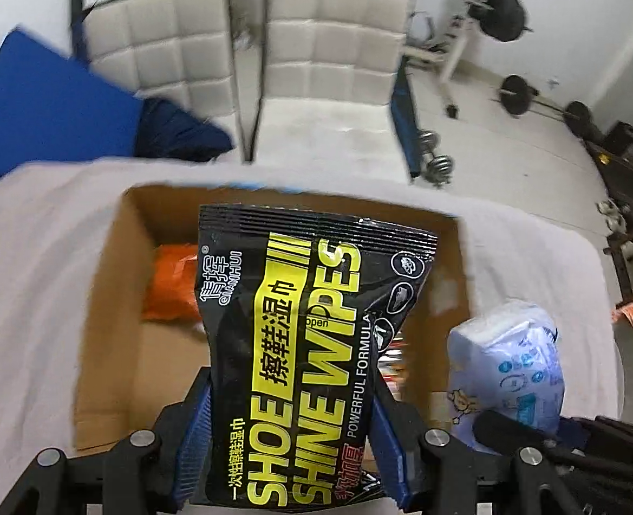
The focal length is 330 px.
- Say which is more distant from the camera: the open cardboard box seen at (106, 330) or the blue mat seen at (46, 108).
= blue mat
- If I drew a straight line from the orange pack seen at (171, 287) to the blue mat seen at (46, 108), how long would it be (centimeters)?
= 51.3
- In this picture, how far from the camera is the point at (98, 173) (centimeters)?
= 39.2
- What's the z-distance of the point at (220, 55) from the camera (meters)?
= 0.720
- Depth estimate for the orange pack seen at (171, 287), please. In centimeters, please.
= 29.4
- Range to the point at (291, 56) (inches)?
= 32.1
